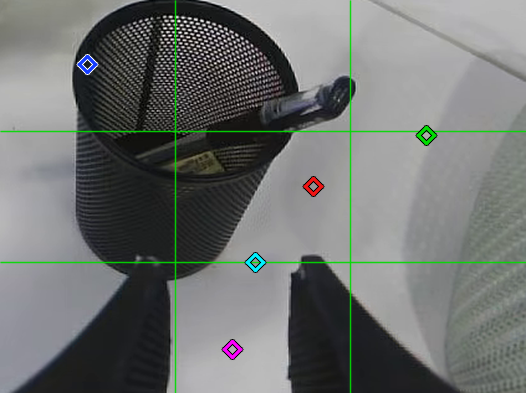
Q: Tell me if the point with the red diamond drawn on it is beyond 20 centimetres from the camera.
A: yes
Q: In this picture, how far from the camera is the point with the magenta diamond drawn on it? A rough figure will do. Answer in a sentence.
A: I'd estimate 28 centimetres.
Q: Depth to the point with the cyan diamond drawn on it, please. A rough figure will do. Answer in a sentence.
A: The point with the cyan diamond drawn on it sits about 31 centimetres away.
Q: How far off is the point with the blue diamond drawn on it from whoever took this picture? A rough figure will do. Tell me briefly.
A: 21 centimetres or so.
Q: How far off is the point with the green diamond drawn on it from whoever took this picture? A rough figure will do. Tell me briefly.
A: Depth: 37 centimetres.
